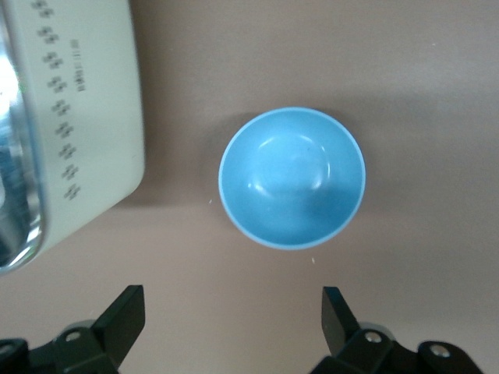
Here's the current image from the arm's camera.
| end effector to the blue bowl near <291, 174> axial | 16.2 centimetres |
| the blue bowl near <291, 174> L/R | Right |
